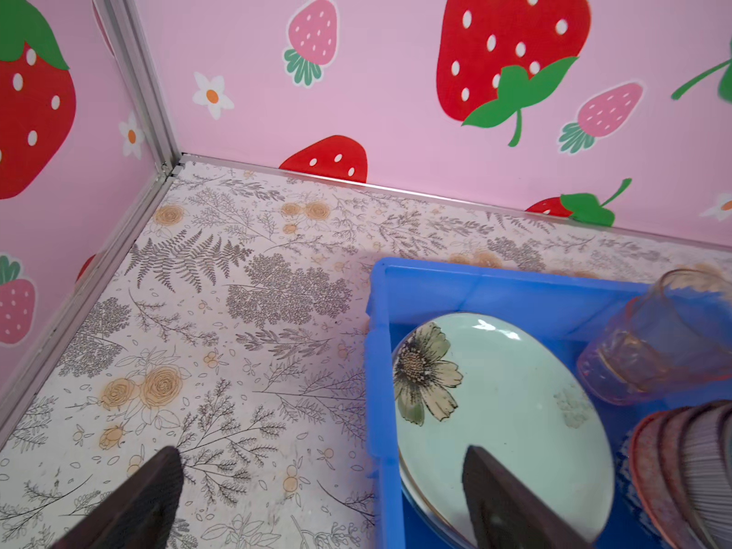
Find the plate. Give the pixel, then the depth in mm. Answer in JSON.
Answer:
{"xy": [512, 395], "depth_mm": 326}

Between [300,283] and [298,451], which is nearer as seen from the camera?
[298,451]

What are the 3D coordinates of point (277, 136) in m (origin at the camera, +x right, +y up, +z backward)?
(-0.153, 0.214, -0.506)

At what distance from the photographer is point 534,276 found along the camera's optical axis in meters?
0.336

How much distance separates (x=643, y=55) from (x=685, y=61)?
4.9cm

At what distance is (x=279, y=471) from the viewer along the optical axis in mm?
266

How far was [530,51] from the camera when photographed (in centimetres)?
43.2

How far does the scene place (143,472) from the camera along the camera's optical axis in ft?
0.233

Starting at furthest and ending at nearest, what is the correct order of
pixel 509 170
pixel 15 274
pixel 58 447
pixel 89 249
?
1. pixel 509 170
2. pixel 89 249
3. pixel 15 274
4. pixel 58 447

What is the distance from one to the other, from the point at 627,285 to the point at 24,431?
60.2 cm

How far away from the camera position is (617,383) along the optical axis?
34.9 centimetres

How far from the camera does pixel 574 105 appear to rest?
47.6 centimetres

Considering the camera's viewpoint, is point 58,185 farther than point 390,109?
No

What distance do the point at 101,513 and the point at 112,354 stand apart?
0.317m

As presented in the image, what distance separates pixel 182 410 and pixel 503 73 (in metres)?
0.546

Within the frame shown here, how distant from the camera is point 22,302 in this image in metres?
0.291

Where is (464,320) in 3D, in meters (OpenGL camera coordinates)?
(0.104, -0.049, -0.351)

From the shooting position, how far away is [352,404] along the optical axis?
0.316m
